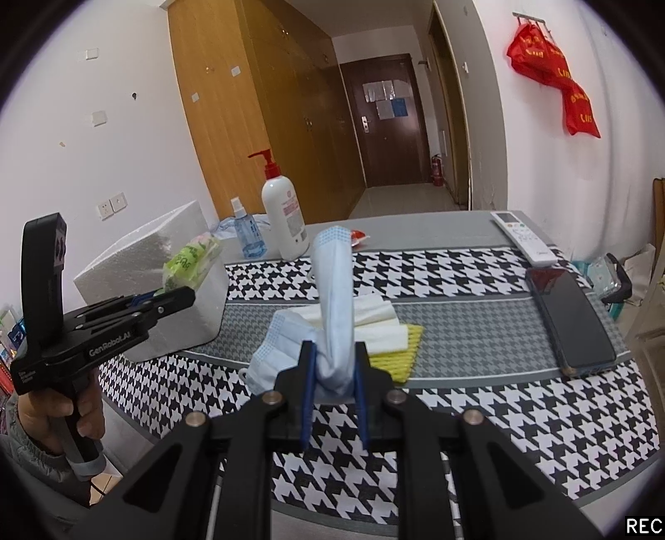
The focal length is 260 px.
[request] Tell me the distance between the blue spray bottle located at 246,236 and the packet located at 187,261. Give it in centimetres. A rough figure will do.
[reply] The blue spray bottle located at 246,236 and the packet located at 187,261 sit about 29 cm from each other.
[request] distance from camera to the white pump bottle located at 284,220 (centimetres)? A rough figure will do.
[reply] The white pump bottle located at 284,220 sits 41 cm from the camera.
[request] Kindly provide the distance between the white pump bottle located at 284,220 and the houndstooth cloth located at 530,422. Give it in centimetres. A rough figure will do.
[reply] The direct distance between the white pump bottle located at 284,220 and the houndstooth cloth located at 530,422 works out to 42 cm.
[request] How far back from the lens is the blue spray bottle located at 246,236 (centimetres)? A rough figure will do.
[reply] The blue spray bottle located at 246,236 has a depth from the camera of 49 cm.
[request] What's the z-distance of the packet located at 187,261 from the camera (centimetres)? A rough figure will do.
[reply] From the viewpoint of this photo, the packet located at 187,261 is 20 cm away.
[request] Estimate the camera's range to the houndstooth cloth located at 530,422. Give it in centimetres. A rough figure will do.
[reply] The camera is separated from the houndstooth cloth located at 530,422 by 13 cm.
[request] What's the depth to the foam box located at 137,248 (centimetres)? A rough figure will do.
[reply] The foam box located at 137,248 sits 22 cm from the camera.
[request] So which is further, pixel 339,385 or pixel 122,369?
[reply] As for pixel 339,385 and pixel 122,369, the farther away is pixel 122,369.
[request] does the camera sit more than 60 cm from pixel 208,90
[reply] Yes.
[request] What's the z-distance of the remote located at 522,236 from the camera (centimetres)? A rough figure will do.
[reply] The distance between the camera and the remote located at 522,236 comes out to 31 cm.
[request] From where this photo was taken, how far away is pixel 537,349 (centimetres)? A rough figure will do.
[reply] The z-distance from the camera to pixel 537,349 is 18 cm.
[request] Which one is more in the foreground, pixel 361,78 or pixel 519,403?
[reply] Comparing how far pixel 361,78 and pixel 519,403 are from the camera, the nearer is pixel 519,403.
